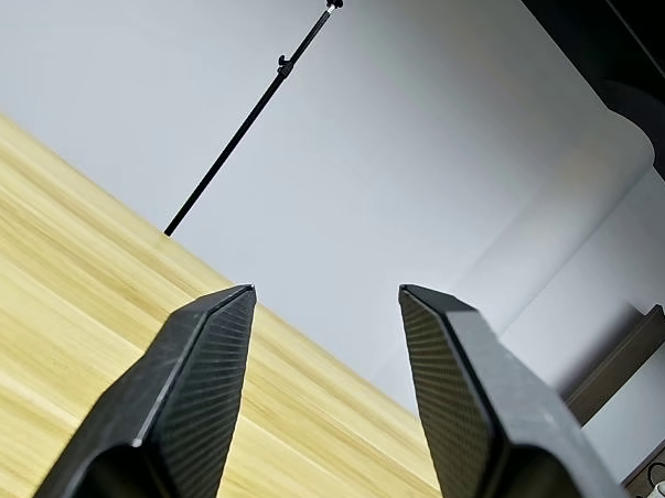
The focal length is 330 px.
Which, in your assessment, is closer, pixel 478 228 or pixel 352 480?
pixel 352 480

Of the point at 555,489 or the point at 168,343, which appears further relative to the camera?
the point at 168,343

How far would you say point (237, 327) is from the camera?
89mm

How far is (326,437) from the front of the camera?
490mm

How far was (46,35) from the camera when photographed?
1.401 meters

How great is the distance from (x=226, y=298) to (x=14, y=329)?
34.7cm

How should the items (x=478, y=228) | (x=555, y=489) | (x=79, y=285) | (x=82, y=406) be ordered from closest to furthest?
(x=555, y=489) < (x=82, y=406) < (x=79, y=285) < (x=478, y=228)

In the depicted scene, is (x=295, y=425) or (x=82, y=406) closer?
(x=82, y=406)

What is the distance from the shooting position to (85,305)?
0.395m

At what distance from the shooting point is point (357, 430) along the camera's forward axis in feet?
1.889

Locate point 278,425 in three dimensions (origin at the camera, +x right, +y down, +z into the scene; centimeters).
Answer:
(-7.3, 24.0, 43.8)

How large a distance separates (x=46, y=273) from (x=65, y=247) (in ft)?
0.278

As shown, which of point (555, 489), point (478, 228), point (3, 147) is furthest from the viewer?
point (478, 228)

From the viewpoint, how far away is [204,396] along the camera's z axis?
67 millimetres

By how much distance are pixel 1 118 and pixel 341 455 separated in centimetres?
91.8

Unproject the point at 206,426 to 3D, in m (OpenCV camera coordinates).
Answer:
(-0.026, 0.037, 0.067)

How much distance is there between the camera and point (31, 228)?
45.1 centimetres

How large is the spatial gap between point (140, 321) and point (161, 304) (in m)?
0.066

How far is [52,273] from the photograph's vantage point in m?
0.401

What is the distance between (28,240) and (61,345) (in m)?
0.188

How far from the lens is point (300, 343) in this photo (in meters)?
0.744

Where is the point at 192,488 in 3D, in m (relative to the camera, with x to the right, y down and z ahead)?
(-0.026, 0.045, 0.060)

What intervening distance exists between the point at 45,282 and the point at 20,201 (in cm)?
19.6
